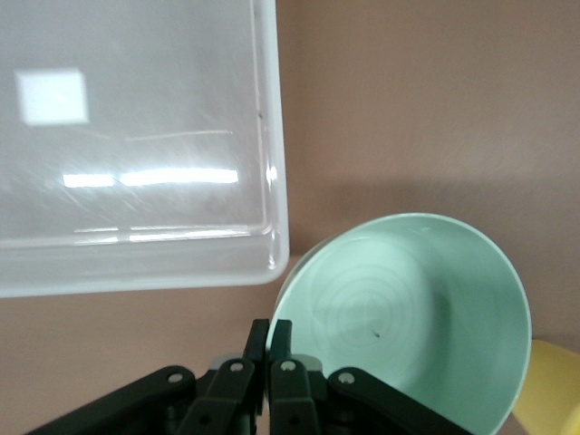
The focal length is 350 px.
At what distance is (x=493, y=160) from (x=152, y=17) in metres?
0.271

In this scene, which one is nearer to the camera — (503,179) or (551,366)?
(551,366)

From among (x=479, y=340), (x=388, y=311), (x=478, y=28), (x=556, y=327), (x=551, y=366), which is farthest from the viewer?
(x=556, y=327)

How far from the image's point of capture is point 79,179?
0.849 feet

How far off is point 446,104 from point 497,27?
0.215ft

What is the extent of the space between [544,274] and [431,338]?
15.0cm

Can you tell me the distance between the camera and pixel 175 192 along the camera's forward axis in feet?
0.856

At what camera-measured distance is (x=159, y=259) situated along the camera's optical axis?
9.13 inches

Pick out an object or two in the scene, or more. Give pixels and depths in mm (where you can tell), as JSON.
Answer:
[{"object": "mint-green bowl", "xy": [408, 309], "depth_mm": 189}, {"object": "yellow cup", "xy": [553, 391], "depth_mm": 214}, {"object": "clear box", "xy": [136, 109]}]

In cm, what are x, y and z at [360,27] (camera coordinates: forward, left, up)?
(25.3, -4.9, 14.0)

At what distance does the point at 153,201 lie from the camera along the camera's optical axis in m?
0.261

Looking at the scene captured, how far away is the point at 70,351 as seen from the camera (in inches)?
10.69

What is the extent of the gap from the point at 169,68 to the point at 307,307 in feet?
0.640

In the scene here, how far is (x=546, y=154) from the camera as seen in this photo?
26.4 centimetres

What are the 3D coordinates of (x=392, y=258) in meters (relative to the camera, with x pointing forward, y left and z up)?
(0.183, -0.052, -0.020)

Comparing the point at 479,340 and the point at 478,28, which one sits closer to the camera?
the point at 479,340

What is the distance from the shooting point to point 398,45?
25.4 cm

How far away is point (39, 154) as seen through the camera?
256 millimetres
